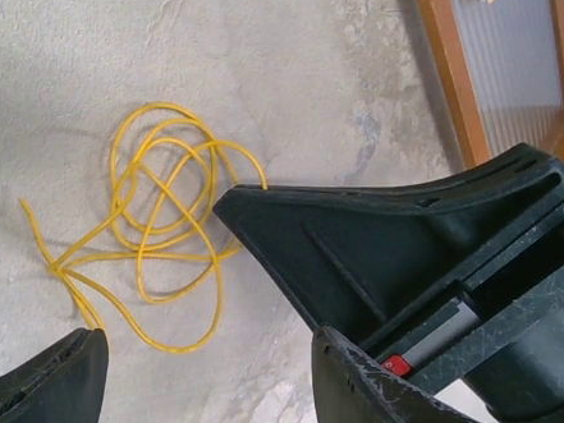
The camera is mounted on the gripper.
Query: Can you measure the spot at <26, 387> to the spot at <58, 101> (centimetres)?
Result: 12.7cm
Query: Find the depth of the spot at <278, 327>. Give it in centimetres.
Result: 30.0cm
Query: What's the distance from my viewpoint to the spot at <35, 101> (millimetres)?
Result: 185mm
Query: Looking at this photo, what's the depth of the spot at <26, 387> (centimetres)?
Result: 9.1cm
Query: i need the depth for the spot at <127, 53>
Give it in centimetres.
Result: 21.0cm
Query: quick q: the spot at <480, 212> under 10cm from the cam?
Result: no
